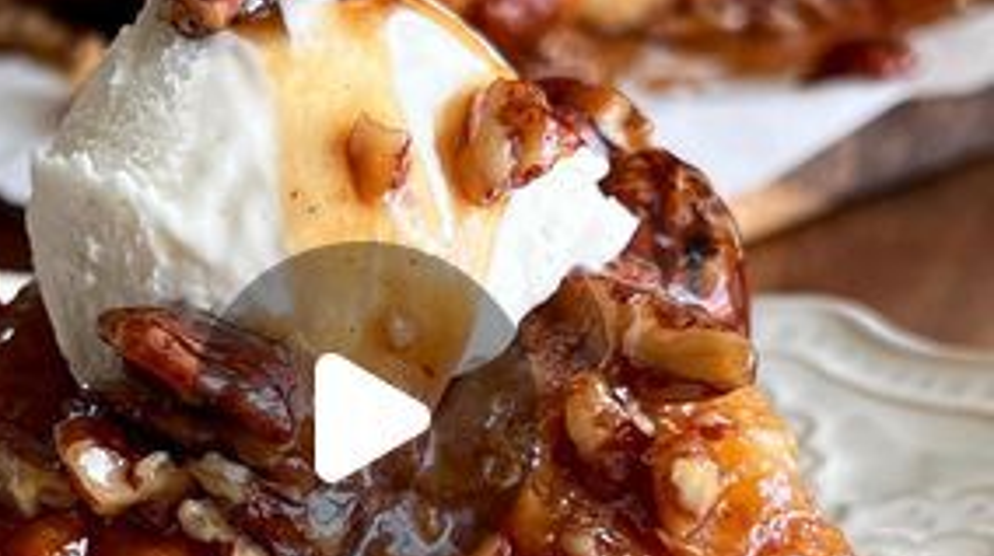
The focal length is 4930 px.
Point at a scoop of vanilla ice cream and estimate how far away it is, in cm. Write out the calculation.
Pixel: (281, 166)
Endpoints: (36, 180), (589, 152)
Size in the image = sqrt((589 - 36)^2 + (180 - 152)^2) = 554 px
Real size ≈ 5.0 cm
Distance from the camera = focal length * real size / size in the image = 4930 * 5.0 / 554 = 44.5 cm
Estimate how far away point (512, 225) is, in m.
0.454
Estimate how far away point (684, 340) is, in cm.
45.1
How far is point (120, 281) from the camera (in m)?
0.450
